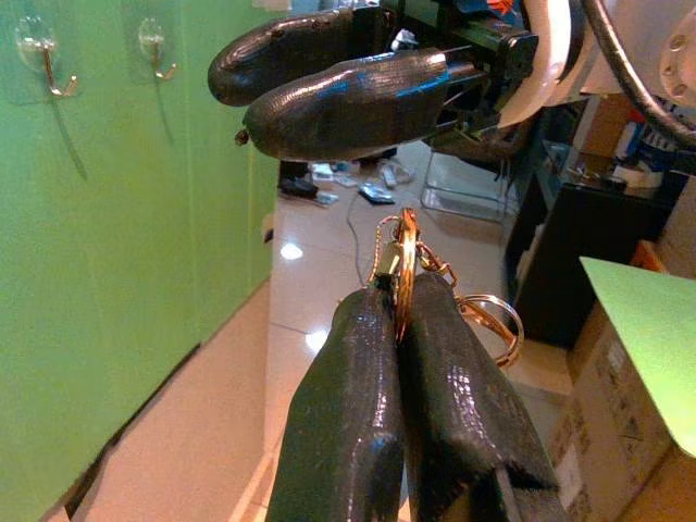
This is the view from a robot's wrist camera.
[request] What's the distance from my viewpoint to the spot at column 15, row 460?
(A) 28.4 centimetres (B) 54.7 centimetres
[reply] (A) 28.4 centimetres
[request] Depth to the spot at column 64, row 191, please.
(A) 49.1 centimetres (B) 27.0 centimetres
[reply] (B) 27.0 centimetres
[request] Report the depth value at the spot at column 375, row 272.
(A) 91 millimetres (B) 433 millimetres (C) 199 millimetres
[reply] (A) 91 millimetres
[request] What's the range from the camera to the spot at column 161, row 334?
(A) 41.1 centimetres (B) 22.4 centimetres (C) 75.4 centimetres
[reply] (A) 41.1 centimetres
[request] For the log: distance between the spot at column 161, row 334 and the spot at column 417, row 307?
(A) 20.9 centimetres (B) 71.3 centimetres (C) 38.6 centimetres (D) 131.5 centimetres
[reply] (C) 38.6 centimetres
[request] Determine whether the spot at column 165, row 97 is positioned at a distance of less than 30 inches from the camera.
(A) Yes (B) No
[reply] (A) Yes
